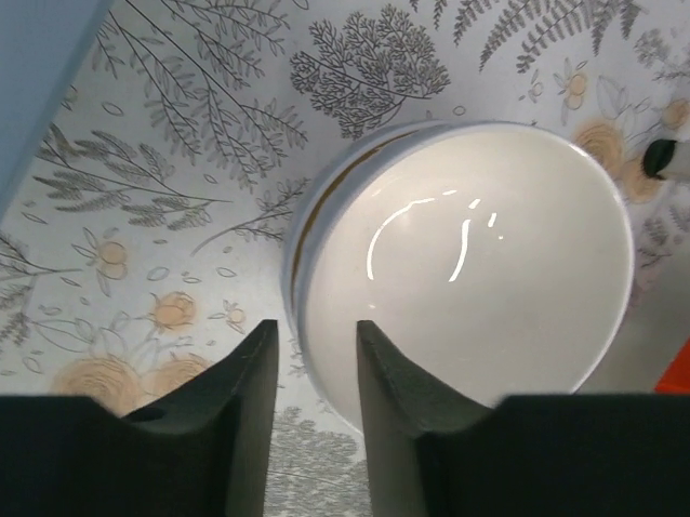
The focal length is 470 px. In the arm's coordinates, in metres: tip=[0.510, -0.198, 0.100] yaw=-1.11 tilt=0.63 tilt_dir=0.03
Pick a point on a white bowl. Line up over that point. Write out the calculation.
White bowl: pixel (460, 242)
Where the gripper would land: (319, 322)
Error right in the picture: about 0.066 m
Error up in the picture: about 0.015 m
Picture right, in the arm's axes = (cos(yaw), sin(yaw)) = (cos(-1.11), sin(-1.11)) = (0.445, -0.896)
Picture up, in the arm's axes = (-sin(yaw), cos(yaw)) = (0.896, 0.445)
Move = error right * picture right + error up * picture up = 0.066 * (0.445, -0.896) + 0.015 * (0.896, 0.445) = (0.043, -0.052) m
Target = tip + move = (0.510, -0.198) + (0.043, -0.052) = (0.553, -0.250) m
Length of the move = sqrt(0.043^2 + (-0.052)^2) = 0.067 m
Already lined up (within 0.02 m)? 0.067 >= 0.02, so no
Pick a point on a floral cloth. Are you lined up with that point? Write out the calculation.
Floral cloth: pixel (227, 91)
Where the gripper would land: (319, 322)
Error right in the picture: about -0.017 m
Error up in the picture: about 0.073 m
Picture right, in the arm's axes = (cos(yaw), sin(yaw)) = (cos(-1.11), sin(-1.11)) = (0.445, -0.896)
Picture up, in the arm's axes = (-sin(yaw), cos(yaw)) = (0.896, 0.445)
Move = error right * picture right + error up * picture up = -0.017 * (0.445, -0.896) + 0.073 * (0.896, 0.445) = (0.058, 0.048) m
Target = tip + move = (0.510, -0.198) + (0.058, 0.048) = (0.568, -0.150) m
Length of the move = sqrt(0.058^2 + 0.048^2) = 0.075 m
Lined up (within 0.02 m)? 0.075 >= 0.02, so no
